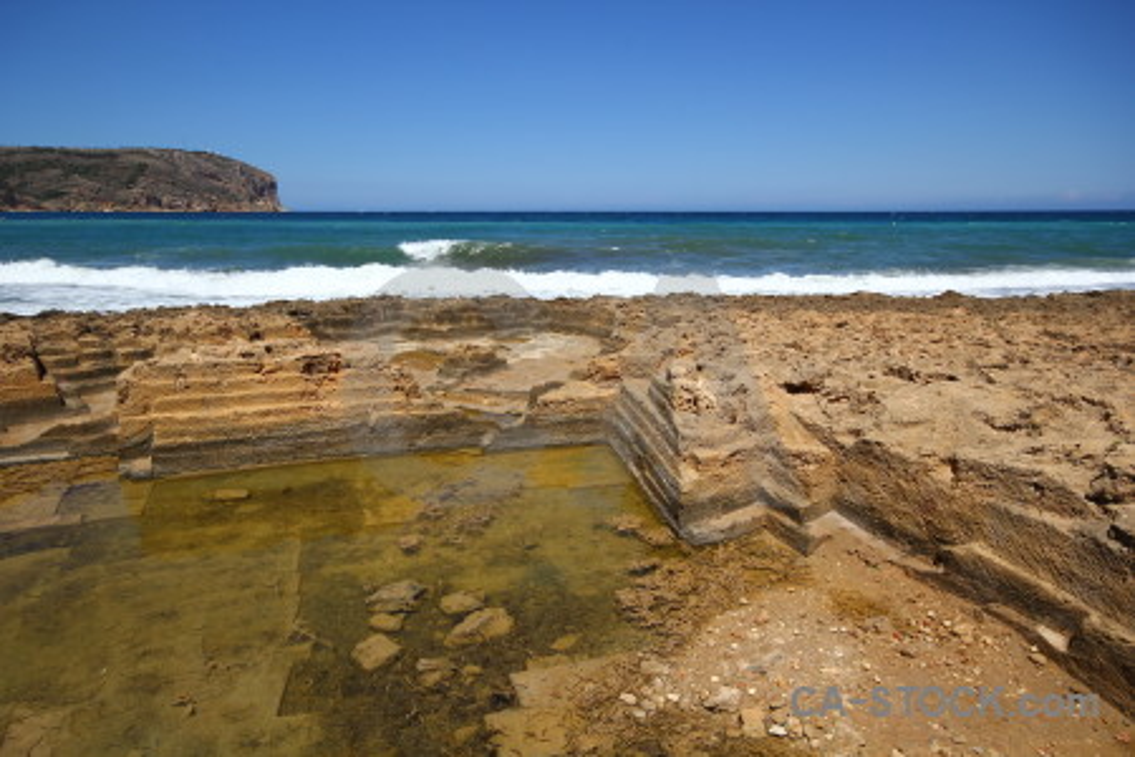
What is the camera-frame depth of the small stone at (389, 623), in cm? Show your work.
Edges: (368, 622), (404, 623)
True span across the line of sight ≈ 20.5 cm
Apparent span = √((404 - 368)² + (623 - 622)²) = 36 px
Focal length ≈ 690 px
Depth = focal length × true span / apparent span = 690 × 20.5 / 36 = 392.9 cm
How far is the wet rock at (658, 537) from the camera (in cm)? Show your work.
Edges: (638, 536), (673, 536)
True span across the line of sight ≈ 24.7 cm
Apparent span = 673 - 638 = 35 px
Depth = focal length × true span / apparent span = 690 × 24.7 / 35 = 486.9 cm
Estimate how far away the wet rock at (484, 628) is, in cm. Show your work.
Edges: (446, 638), (514, 620)
True span across the line of sight ≈ 39.2 cm
Apparent span = √((514 - 446)² + (638 - 620)²) = 70 px
Depth = focal length × true span / apparent span = 690 × 39.2 / 70 = 386.4 cm
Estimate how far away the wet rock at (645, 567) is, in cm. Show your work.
Edges: (627, 573), (659, 562)
True span across the line of sight ≈ 22.0 cm
Apparent span = √((659 - 627)² + (573 - 562)²) = 34 px
Depth = focal length × true span / apparent span = 690 × 22.0 / 34 = 446.5 cm
